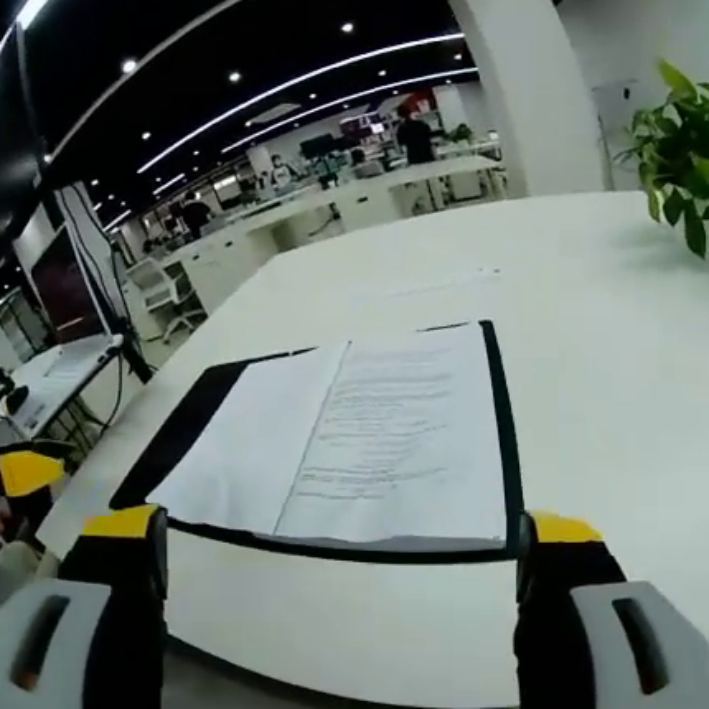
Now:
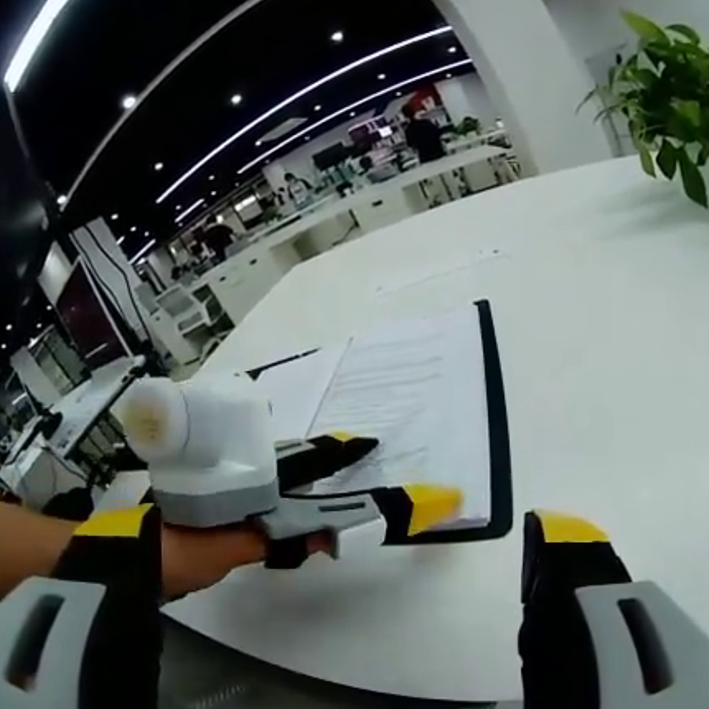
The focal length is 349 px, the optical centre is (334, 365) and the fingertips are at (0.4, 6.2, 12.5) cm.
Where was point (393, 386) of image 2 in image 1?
[399, 400]
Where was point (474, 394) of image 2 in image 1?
[484, 417]
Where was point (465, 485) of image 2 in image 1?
[480, 507]
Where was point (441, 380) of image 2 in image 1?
[449, 398]
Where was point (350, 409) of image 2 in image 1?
[355, 420]
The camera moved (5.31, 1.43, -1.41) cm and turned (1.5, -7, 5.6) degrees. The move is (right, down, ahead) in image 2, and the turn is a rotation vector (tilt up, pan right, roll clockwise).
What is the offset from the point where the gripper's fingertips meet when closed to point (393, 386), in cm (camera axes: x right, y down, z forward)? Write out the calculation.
Same point in image 1: (399, 400)
Lens distortion: small
With the camera's turn undone = (399, 400) rotated by (-1.5, 7, -5.6) degrees = (448, 402)
Parallax in x = 448 − 393 = 55 px
Pixels from centre = 448 − 334 = 114 px
Depth = (focal length × move right − pixels from centre × move ahead) ÷ parallax = (349 × 5.31 − 114 × (-1.41)) ÷ 55 = (1853.19 − (-160.74)) ÷ 55 = 2013.93 ÷ 55 = 36.6 cm
Right of the camera = (x − centre x) × depth ÷ focal length = (393 − 334) × 36.6 ÷ 349 = 6.2 cm
Down from the camera = (y − centre y) × depth ÷ focal length = (386 − 365) × 36.6 ÷ 349 = 2.2 cm
From the fingertips = (right, down, depth) − fingertips = (6.2, 2.2, 36.6) − (0.4, 6.2, 12.5) = (5.8, -4.0, 24.1) cm
Between the fingers? no
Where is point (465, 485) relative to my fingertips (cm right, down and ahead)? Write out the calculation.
Same point in image 1: (480, 507)
Lens distortion: too large to triangulate
Depth by eye ≈ 22.0 cm
Right of the camera ≈ 9.1 cm
Down from the camera ≈ 8.3 cm
From the fingertips = (right, down, depth) − fingertips = (9.1, 8.3, 22.0) − (0.4, 6.2, 12.5) = (8.7, 2.1, 9.5) cm
Between the fingers? no
